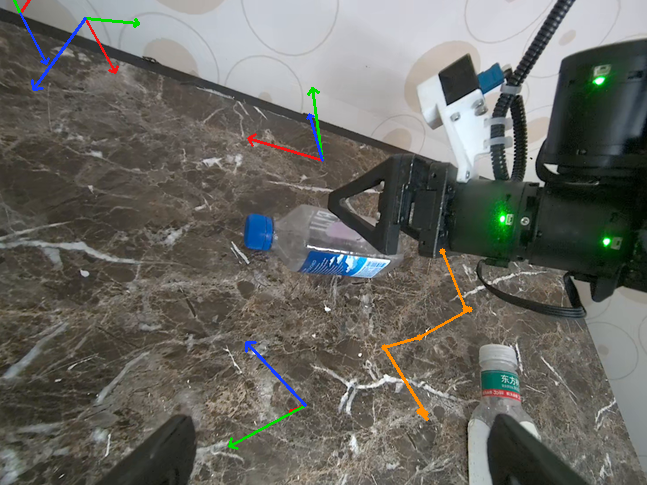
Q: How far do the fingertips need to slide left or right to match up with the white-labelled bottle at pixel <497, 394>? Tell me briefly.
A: Looks like 7.0 inches to the right.
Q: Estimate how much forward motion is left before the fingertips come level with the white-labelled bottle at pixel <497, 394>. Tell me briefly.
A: It's 6.7 inches.
